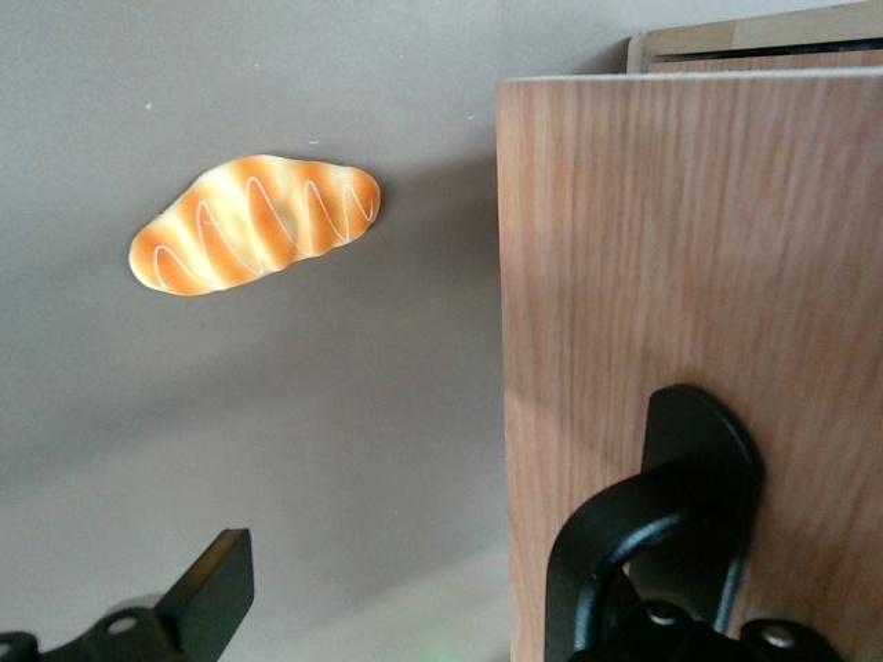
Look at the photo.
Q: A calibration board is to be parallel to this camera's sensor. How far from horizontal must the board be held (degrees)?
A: 30 degrees.
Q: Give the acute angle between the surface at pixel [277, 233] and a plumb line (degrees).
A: 77 degrees.
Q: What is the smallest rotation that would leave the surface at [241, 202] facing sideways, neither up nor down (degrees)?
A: 67 degrees.
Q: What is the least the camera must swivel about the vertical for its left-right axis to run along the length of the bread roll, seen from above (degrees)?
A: 15 degrees.
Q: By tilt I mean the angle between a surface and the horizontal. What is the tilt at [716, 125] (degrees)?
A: 83 degrees.
